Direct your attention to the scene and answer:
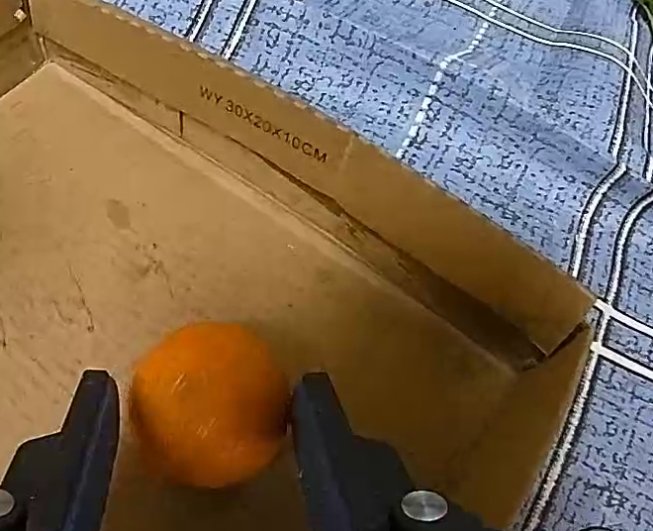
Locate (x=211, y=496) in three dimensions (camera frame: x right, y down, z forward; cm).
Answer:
(-2.5, 5.5, 13.5)

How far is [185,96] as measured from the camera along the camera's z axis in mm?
169

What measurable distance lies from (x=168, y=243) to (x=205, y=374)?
6.9cm

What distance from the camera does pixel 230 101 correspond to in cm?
16.2

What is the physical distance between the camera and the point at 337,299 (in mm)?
167

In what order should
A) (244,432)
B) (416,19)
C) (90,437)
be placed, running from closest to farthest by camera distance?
(90,437) → (244,432) → (416,19)

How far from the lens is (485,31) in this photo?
0.808ft

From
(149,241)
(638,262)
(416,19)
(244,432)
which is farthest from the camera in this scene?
(416,19)

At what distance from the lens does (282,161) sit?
16.5 centimetres

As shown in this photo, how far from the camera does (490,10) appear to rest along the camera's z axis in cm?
25.5

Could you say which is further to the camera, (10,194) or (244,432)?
(10,194)

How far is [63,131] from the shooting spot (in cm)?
18.3

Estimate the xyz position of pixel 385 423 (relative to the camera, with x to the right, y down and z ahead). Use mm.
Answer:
(16, 40, 152)

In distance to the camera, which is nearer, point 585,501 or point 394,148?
point 585,501

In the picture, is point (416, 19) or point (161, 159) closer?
point (161, 159)

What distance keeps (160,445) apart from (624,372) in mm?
138

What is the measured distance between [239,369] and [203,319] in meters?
0.05

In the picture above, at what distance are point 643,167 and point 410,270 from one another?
0.362 feet

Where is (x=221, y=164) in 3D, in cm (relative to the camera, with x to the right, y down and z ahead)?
(-3.2, -3.1, 18.1)

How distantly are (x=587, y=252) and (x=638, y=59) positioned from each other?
0.12 metres

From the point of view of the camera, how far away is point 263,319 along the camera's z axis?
0.16 m

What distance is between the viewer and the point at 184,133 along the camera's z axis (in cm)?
18.2

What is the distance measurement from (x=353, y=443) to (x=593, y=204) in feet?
0.48
